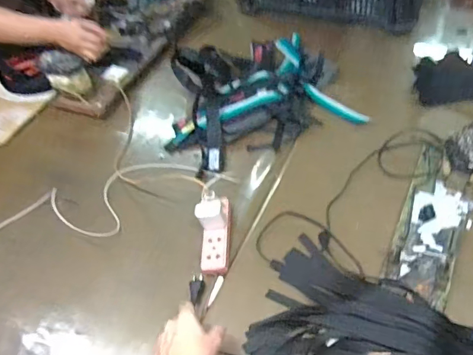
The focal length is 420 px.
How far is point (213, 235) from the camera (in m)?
0.737
